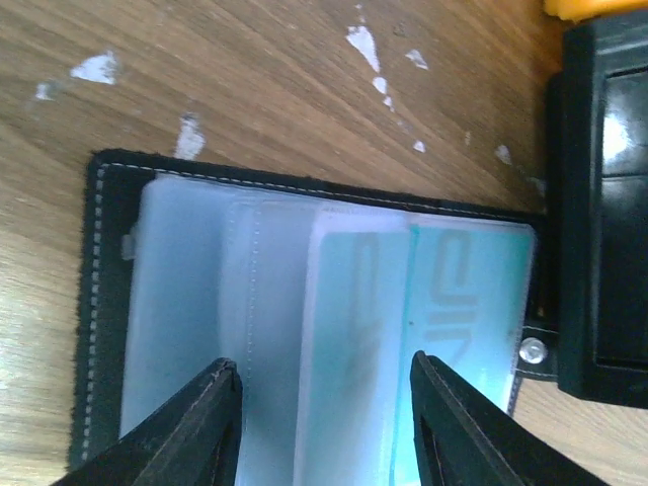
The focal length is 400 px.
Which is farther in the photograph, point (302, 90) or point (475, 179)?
point (475, 179)

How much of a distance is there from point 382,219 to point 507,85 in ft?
0.250

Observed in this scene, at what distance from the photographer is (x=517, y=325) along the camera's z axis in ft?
0.458

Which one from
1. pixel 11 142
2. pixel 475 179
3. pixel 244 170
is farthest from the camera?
pixel 475 179

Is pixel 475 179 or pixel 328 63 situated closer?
pixel 328 63

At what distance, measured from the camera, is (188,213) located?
0.092 metres

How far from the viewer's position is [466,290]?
12.7 centimetres

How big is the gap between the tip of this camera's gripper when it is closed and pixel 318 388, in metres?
0.010

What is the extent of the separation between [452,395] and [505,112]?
0.111 metres

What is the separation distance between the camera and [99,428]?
96mm

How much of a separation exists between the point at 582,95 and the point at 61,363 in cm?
15.5

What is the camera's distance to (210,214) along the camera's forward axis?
0.305ft

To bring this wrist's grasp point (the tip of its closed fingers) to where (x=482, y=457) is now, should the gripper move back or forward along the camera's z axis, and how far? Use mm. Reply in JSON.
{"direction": "back", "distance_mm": 38}

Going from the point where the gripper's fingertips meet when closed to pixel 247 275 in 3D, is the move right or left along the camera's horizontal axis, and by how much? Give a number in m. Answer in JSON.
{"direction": "left", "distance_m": 0.019}

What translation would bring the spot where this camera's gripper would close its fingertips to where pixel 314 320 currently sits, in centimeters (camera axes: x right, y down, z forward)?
(-0.3, -1.3, 0.6)

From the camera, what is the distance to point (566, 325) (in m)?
0.131

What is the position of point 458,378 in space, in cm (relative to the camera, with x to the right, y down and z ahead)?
(2.7, 2.7, 7.9)

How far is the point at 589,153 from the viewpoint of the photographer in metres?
0.115

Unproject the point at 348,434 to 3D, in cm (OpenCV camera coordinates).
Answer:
(0.6, 5.2, 10.9)

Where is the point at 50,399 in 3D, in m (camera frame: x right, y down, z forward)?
(-0.065, 0.037, 0.093)

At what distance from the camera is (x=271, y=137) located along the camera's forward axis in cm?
10.7

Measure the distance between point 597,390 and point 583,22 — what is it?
111 millimetres

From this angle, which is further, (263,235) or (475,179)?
(475,179)

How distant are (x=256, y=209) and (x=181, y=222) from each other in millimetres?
18

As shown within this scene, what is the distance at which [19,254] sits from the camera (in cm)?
8.6

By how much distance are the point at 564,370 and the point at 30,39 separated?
0.176m

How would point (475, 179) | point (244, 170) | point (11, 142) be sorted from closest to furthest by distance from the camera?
point (11, 142) < point (244, 170) < point (475, 179)
